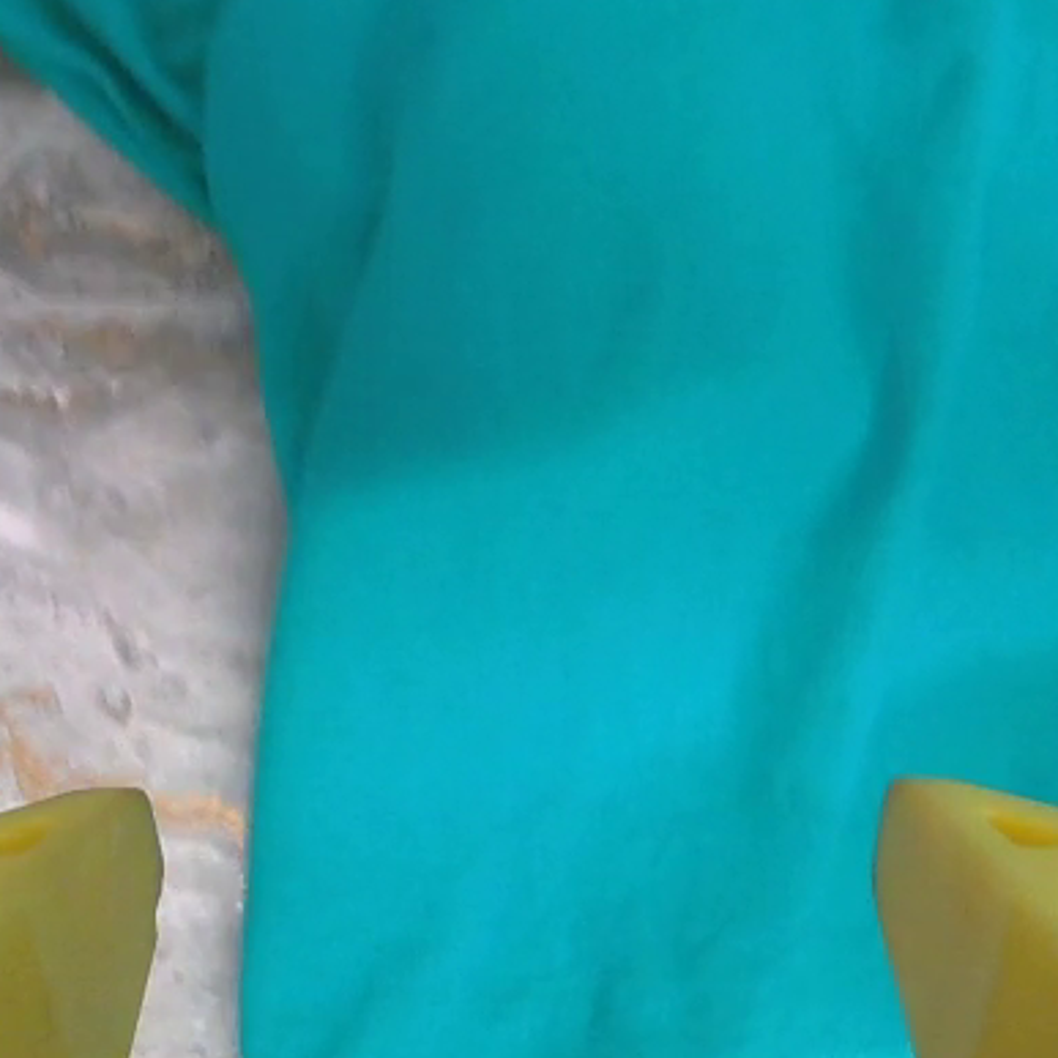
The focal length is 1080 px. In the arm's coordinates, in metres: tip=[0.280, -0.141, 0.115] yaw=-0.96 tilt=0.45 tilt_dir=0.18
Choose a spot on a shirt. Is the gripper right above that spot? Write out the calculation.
Shirt: at (785, 332)
Where the gripper would land: (404, 618)
Error right in the picture ≈ 0.071 m
Error up in the picture ≈ 0.051 m
Picture right, in the arm's axes = (cos(yaw), sin(yaw)) = (cos(-0.96), sin(-0.96)) = (0.574, -0.819)
Picture up, in the arm's axes = (-sin(yaw), cos(yaw)) = (0.819, 0.574)
Move = error right × picture right + error up × picture up = 0.071 × (0.574, -0.819) + 0.051 × (0.819, 0.574) = (0.083, -0.029) m
Goal = tip + move = (0.280, -0.141) + (0.083, -0.029) = (0.363, -0.170) m
Distance to move = √(0.083² + (-0.029)²) = 0.088 m
Lined up (within 0.02 m)? 0.088 ≥ 0.02, so no
